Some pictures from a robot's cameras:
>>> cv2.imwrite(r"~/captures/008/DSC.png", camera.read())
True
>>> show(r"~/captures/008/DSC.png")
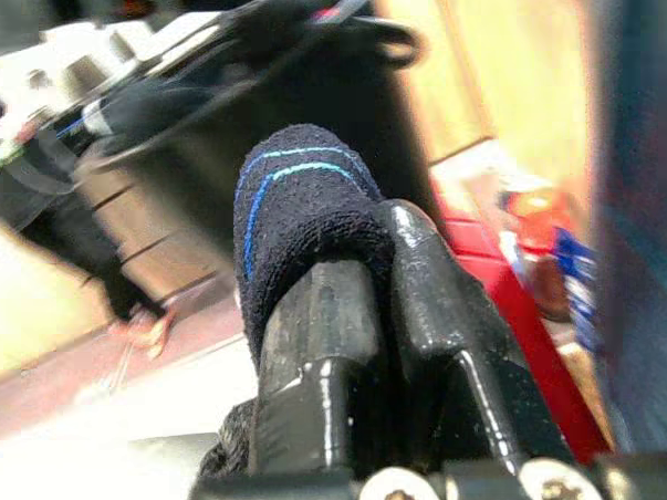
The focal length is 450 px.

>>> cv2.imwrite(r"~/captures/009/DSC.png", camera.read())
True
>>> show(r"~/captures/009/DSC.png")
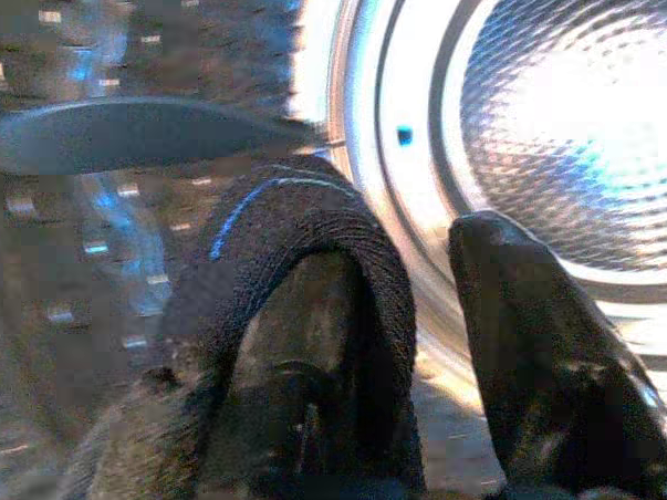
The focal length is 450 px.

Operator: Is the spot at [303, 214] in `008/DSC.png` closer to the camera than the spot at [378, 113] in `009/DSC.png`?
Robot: yep
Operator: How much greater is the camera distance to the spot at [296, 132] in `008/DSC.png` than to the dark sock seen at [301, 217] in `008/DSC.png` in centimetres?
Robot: 3.8cm
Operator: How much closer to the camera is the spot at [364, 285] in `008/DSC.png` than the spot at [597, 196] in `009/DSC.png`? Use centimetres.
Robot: 33.9cm
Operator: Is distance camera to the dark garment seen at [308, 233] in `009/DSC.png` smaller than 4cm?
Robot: nope
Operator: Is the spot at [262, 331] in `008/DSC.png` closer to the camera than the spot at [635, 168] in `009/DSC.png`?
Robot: yep
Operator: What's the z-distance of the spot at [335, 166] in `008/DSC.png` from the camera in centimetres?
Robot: 8.3cm
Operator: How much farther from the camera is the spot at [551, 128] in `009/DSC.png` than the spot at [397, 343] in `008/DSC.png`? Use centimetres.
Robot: 34.8cm
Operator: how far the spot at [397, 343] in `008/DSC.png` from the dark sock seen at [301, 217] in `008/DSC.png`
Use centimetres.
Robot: 2.2cm
